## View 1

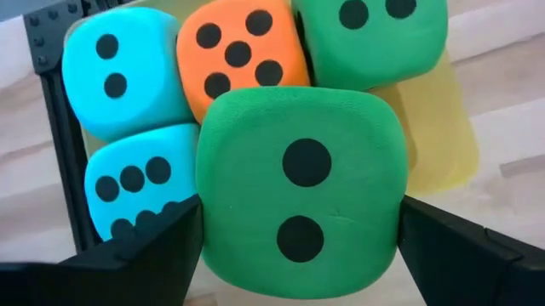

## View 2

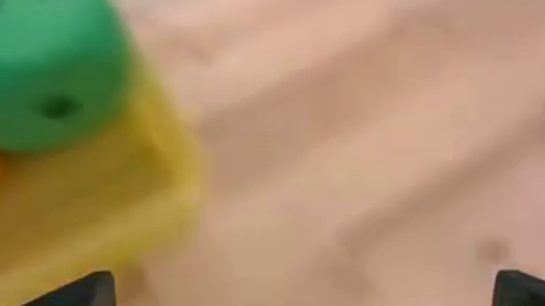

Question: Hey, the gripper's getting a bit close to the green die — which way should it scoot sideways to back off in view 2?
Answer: Right

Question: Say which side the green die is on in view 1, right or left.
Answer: Right

